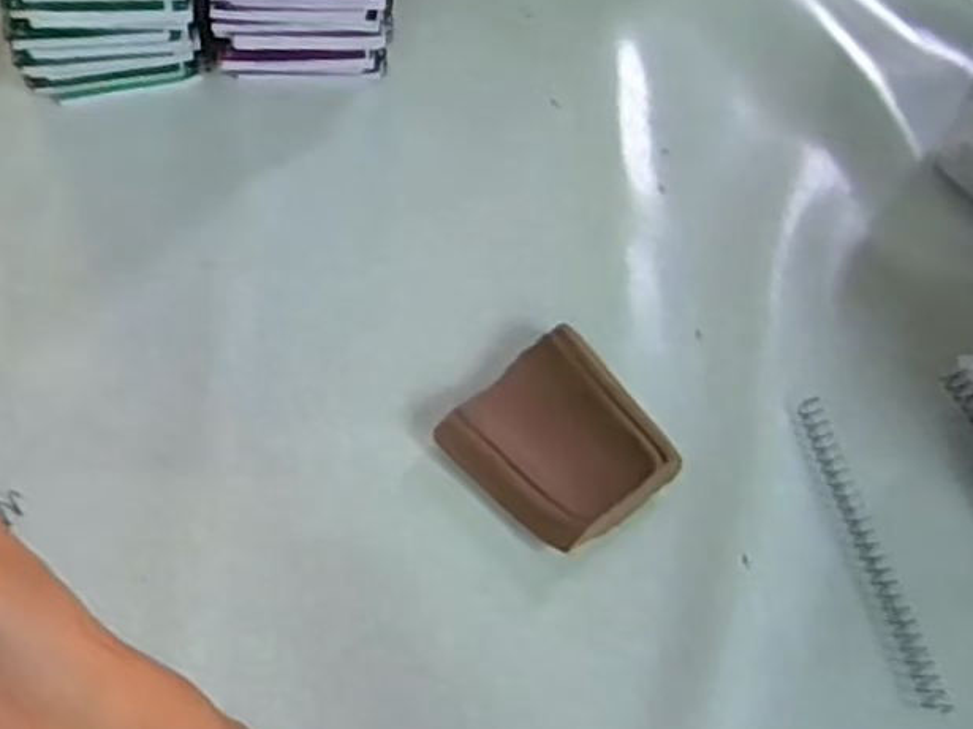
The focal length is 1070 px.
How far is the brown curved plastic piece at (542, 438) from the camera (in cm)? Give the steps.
Edge pixels: (496, 378), (620, 524)
Physical size ≈ 9.1 cm
Size in the image = √((620 − 496)² + (524 − 378)²) = 192 px
Distance = focal length × physical size ÷ size in the image = 1070 × 9.1 ÷ 192 = 50.7 cm
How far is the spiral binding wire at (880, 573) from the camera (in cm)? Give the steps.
Edge pixels: (801, 401), (933, 711)
Physical size ≈ 15.8 cm
Size in the image = √((933 − 801)² + (711 − 401)²) = 337 px
Distance = focal length × physical size ÷ size in the image = 1070 × 15.8 ÷ 337 = 50.2 cm
